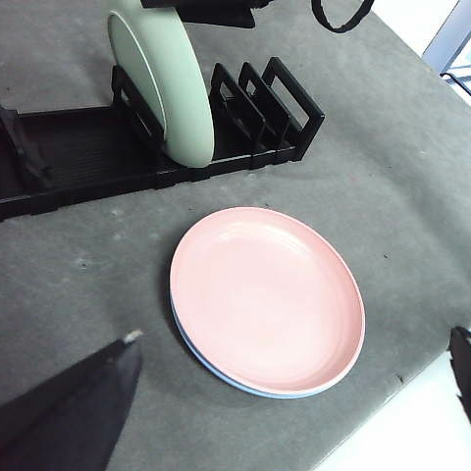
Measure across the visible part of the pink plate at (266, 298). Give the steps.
Actual size ≈ 20.0 cm
Opposite edges: (179, 243), (355, 360)
Apparent size = sqrt((355 - 179)^2 + (360 - 243)^2) = 211 px
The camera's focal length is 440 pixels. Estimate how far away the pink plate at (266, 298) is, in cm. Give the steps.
Depth = focal length * actual size / apparent size = 440 * 20.0 / 211 = 41.7 cm
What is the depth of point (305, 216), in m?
0.563
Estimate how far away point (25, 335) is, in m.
0.351
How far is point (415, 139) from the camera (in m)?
0.792
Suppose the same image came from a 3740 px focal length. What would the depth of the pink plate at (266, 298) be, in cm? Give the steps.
Depth = focal length * actual size / apparent size = 3740 * 20.0 / 211 = 354.5 cm
